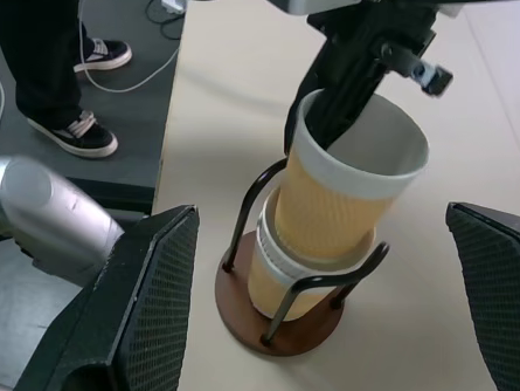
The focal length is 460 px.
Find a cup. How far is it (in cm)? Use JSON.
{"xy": [339, 191], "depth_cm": 21.6}
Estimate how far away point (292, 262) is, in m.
0.265
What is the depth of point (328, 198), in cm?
22.2
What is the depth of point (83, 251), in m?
0.571
